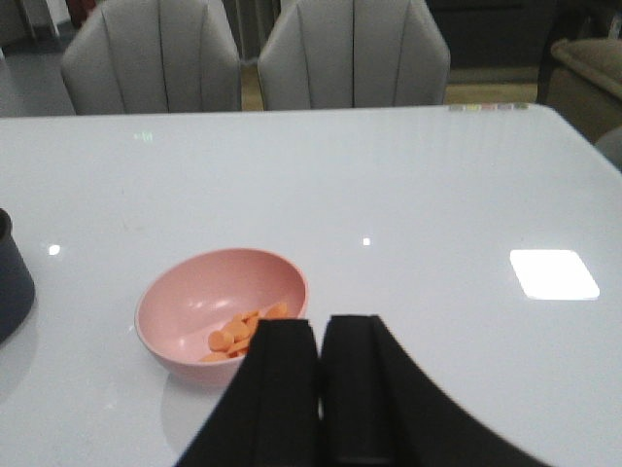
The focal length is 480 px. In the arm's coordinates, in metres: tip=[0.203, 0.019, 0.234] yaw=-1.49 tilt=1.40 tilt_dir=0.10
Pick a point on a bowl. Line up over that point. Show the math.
Bowl: pixel (189, 304)
Spot straight below the gripper: (320, 353)
Gap right in the image ≈ -0.124 m
Gap up in the image ≈ 0.231 m
Image right, in the arm's axes = (cos(yaw), sin(yaw)) = (cos(-1.49), sin(-1.49)) = (0.081, -0.997)
Image up, in the arm's axes = (-sin(yaw), cos(yaw)) = (0.997, 0.081)
Move = gap right × image right + gap up × image up = -0.124 × (0.081, -0.997) + 0.231 × (0.997, 0.081) = (0.220, 0.142) m
Target = tip + move = (0.203, 0.019) + (0.220, 0.142) = (0.423, 0.161) m
Distance to move = √(0.220² + 0.142²) = 0.262 m
Already lined up (within 0.02 m)? 0.262 ≥ 0.02, so no
